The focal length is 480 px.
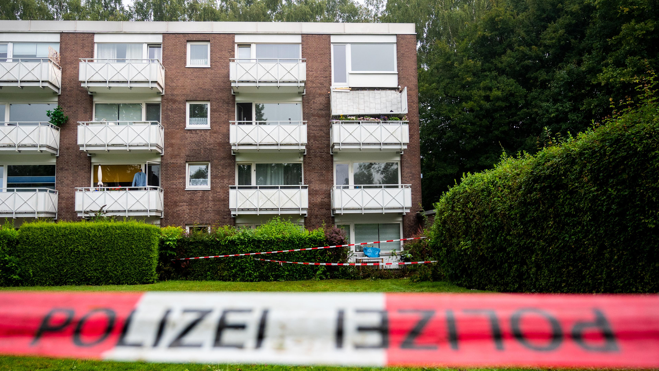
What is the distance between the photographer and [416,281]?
15078mm

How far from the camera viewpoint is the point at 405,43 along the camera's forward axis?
2395 centimetres

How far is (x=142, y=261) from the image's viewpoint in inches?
599

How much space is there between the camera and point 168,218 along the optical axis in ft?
72.5

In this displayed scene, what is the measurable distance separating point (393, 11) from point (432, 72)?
23.7 ft

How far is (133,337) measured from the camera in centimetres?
361

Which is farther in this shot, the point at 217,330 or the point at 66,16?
the point at 66,16

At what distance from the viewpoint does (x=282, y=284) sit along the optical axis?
1484cm

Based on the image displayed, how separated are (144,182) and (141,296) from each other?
63.9 feet

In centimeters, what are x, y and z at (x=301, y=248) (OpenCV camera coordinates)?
(-99, 226, 1712)

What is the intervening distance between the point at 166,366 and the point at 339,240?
11.5 m

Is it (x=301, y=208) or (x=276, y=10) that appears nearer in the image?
(x=301, y=208)

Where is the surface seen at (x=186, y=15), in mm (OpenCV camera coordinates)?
(-11545, -13741, 38562)

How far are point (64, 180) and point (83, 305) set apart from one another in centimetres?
2128

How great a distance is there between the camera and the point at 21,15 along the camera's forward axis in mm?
35531

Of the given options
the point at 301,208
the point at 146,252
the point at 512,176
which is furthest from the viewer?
the point at 301,208

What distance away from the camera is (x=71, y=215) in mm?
22016

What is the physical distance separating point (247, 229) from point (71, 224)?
229 inches

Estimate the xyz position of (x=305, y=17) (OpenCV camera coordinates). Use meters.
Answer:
(-1.84, -13.09, 37.16)

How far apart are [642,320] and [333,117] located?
20.2 meters

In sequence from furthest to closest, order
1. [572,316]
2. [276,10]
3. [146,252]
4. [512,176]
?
[276,10] > [146,252] > [512,176] > [572,316]

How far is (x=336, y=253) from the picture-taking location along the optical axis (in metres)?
17.2

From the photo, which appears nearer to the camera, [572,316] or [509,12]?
[572,316]
